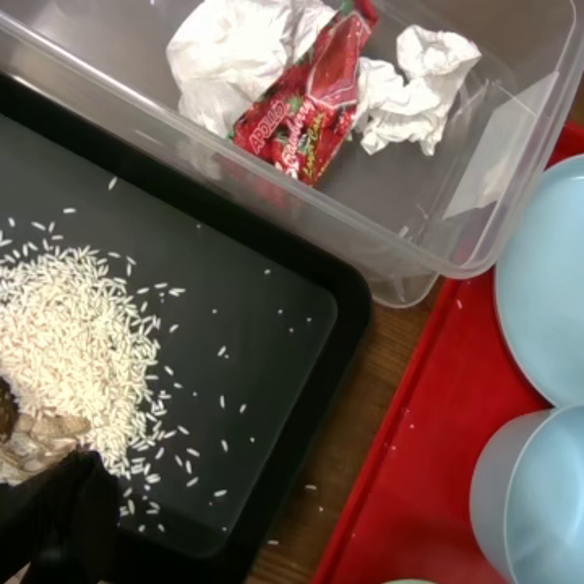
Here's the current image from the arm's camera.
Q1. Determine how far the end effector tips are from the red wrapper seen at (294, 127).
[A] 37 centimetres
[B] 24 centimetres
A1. B

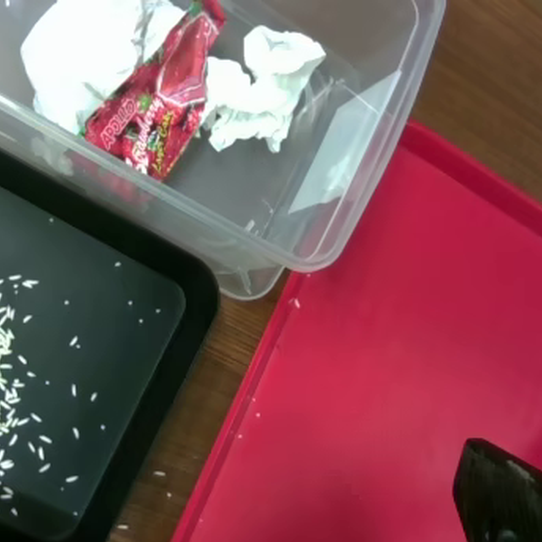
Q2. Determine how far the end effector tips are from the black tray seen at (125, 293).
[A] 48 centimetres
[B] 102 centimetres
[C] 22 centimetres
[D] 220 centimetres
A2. C

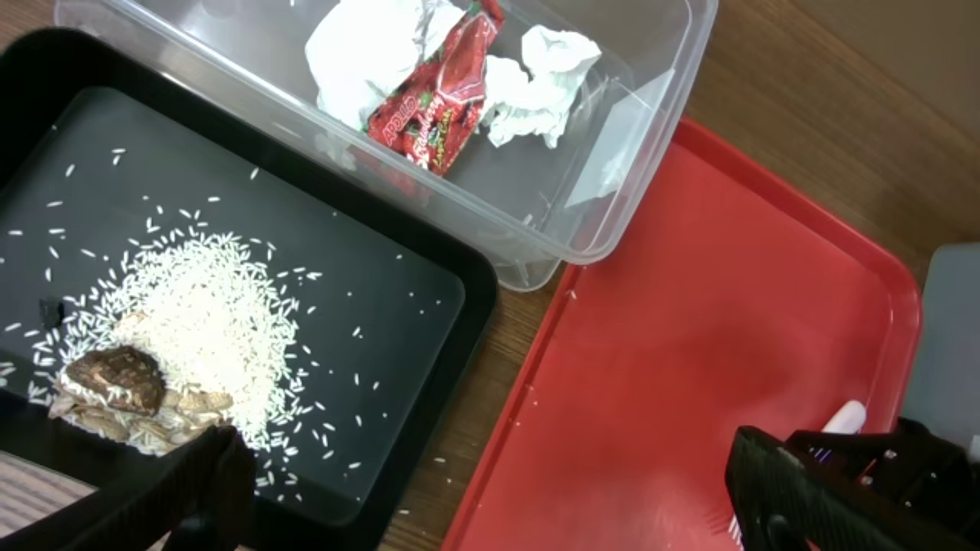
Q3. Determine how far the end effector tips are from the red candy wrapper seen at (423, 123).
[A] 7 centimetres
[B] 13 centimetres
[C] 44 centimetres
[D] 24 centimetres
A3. D

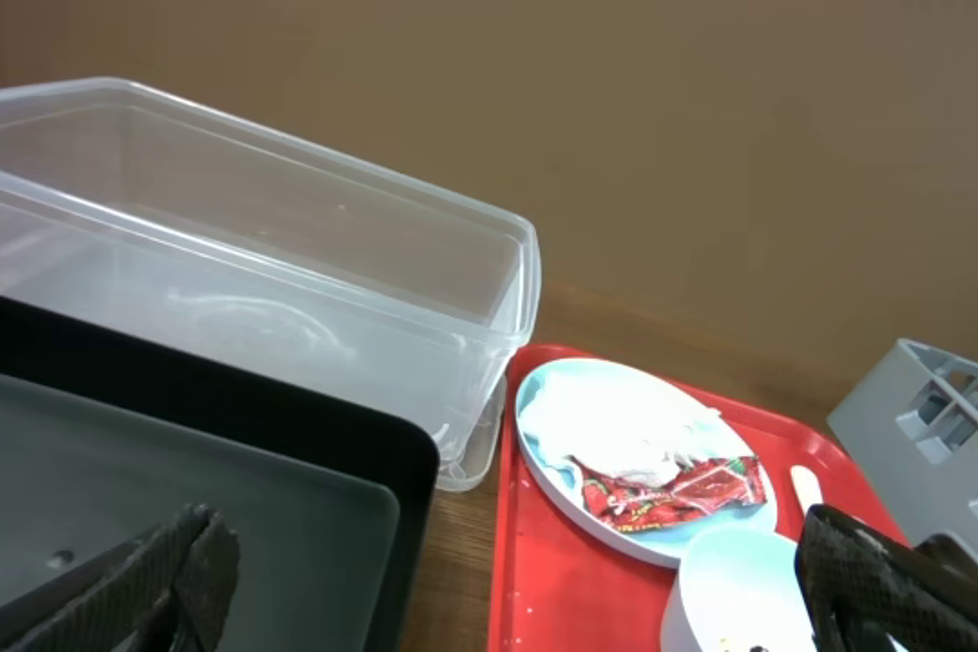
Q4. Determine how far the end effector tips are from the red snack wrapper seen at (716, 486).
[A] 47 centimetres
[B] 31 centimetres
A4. B

